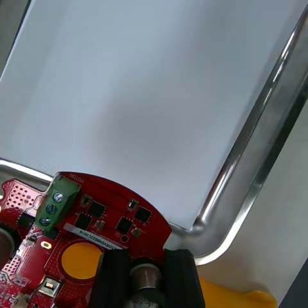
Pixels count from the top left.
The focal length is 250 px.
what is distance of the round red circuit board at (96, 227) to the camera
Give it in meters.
0.108 m.
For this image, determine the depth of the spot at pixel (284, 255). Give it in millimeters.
297 mm.
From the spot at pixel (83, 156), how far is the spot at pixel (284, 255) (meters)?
0.251 m.
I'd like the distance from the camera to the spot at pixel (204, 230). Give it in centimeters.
25.0 cm.
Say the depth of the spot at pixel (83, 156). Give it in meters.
0.226 m.
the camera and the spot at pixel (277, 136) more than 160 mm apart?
Yes.
